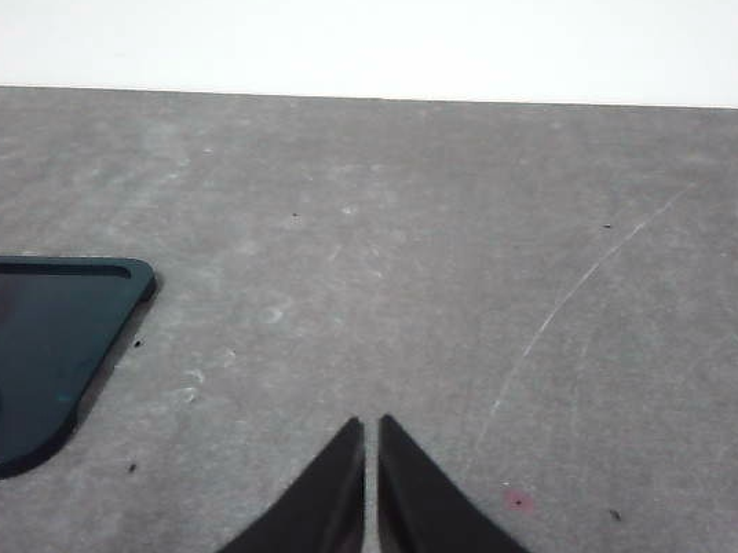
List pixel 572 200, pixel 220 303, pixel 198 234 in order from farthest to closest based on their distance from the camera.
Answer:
pixel 572 200 → pixel 198 234 → pixel 220 303

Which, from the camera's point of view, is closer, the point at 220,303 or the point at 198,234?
the point at 220,303

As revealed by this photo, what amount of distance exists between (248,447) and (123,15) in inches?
21.46

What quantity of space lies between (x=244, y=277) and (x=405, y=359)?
121mm

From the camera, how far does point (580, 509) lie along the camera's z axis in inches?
9.50

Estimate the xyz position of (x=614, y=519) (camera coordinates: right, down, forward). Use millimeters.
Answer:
(94, 93, 238)

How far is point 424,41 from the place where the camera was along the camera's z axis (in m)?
0.64

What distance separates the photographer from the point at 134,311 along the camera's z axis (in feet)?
1.14

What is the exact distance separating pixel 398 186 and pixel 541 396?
0.790 ft

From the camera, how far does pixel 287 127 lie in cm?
59.7

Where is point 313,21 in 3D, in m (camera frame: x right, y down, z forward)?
(-0.056, -0.258, 0.634)

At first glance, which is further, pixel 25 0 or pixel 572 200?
pixel 25 0

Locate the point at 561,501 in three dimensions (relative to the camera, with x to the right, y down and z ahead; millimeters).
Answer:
(76, 89, 244)

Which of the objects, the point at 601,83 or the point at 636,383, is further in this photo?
the point at 601,83

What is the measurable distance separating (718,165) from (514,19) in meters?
0.24

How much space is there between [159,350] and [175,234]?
123 millimetres

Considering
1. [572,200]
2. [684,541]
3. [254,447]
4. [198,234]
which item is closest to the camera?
[684,541]

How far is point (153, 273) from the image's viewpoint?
1.203ft

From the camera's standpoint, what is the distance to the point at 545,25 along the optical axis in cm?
62.4

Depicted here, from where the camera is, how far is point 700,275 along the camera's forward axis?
0.39 meters

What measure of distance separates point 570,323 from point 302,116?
0.38 m

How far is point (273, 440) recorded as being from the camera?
26.8cm

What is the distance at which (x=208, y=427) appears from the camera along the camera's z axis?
27.5 cm
